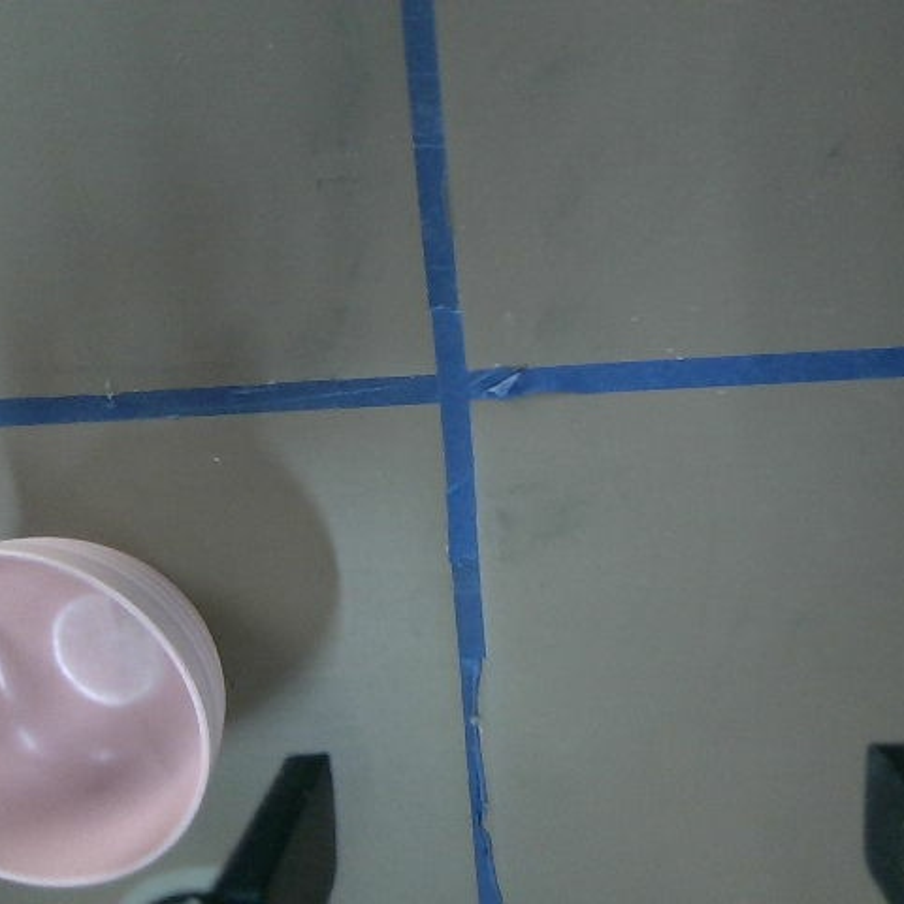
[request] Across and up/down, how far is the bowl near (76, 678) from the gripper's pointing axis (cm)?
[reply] Left by 18.5 cm; down by 4.5 cm
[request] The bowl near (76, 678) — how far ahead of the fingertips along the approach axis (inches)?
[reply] About 6.5 in
